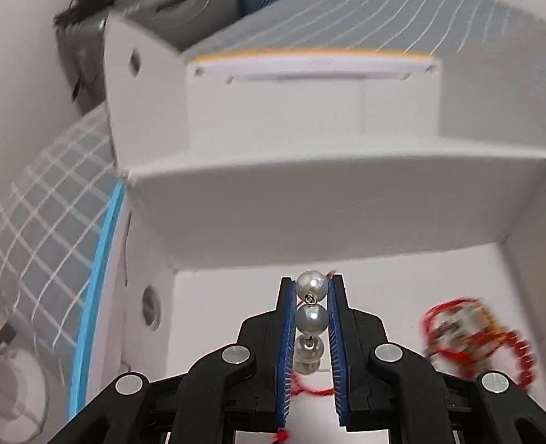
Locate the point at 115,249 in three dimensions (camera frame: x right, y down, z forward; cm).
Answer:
(-9.8, 1.7, 19.7)

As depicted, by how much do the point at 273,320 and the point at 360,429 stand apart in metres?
0.039

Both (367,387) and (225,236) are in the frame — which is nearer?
(367,387)

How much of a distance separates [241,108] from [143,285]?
10.67 inches

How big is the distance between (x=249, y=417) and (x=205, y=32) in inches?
35.16

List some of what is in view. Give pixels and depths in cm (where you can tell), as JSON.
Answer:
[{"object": "open white cardboard box", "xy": [334, 198], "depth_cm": 24.4}, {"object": "pearl drop earring", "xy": [311, 317], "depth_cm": 11.0}, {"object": "red bead bracelet", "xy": [475, 333]}]

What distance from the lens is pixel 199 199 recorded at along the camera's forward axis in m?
0.239

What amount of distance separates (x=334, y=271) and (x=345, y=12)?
775 mm

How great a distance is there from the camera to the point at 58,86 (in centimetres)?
73.3

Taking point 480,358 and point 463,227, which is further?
point 463,227

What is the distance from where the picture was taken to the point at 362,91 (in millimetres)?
419

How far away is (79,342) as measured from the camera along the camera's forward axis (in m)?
0.150

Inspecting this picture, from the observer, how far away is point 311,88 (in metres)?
0.418

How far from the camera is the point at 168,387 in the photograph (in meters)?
0.072

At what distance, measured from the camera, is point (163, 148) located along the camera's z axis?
0.307 m

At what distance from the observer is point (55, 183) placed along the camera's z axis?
39.5 cm

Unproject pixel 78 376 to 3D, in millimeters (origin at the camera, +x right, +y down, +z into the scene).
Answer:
(-98, 76, 139)
